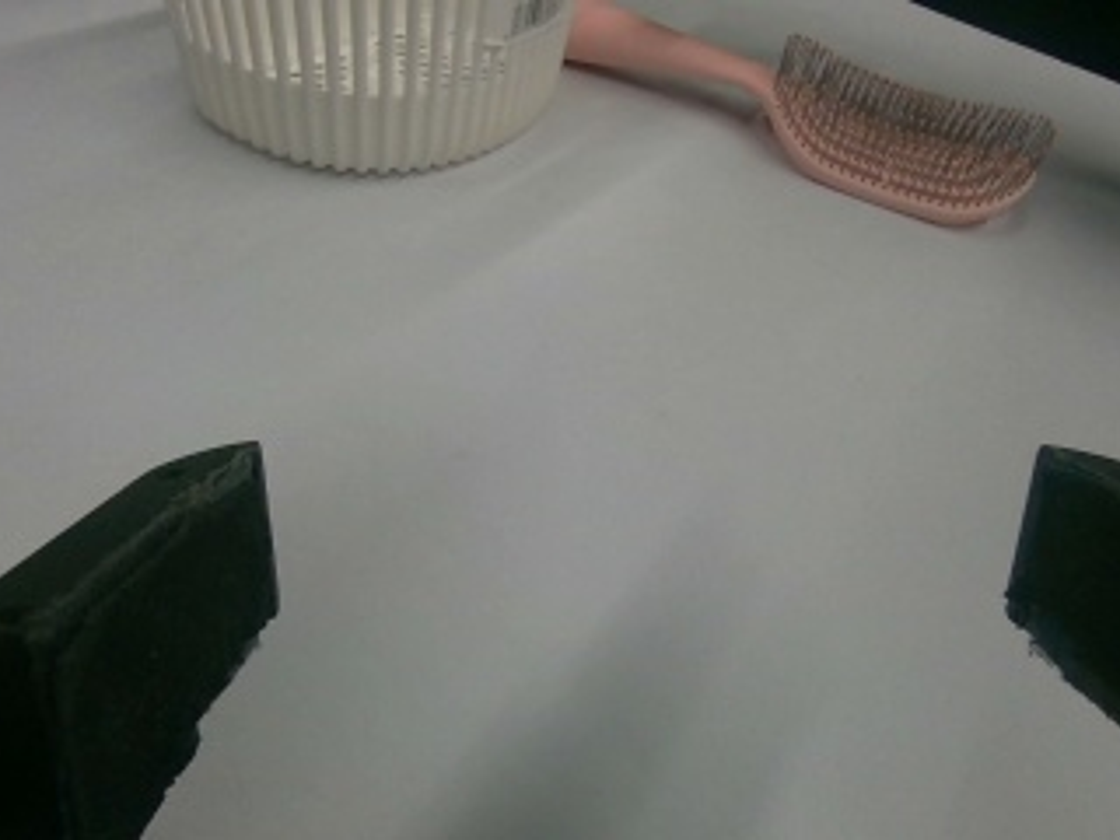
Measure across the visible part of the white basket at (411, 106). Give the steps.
Real span ≈ 12.5 cm
Edges: (190, 85), (551, 85)
Span in the image = 551 - 190 = 361 px
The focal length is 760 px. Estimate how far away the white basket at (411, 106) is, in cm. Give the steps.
Depth = focal length * real span / span in the image = 760 * 12.5 / 361 = 26.3 cm
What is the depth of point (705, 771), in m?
0.156
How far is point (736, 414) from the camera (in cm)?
22.5
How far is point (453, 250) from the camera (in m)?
0.248
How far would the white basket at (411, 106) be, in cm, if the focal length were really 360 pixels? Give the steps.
Depth = focal length * real span / span in the image = 360 * 12.5 / 361 = 12.5 cm
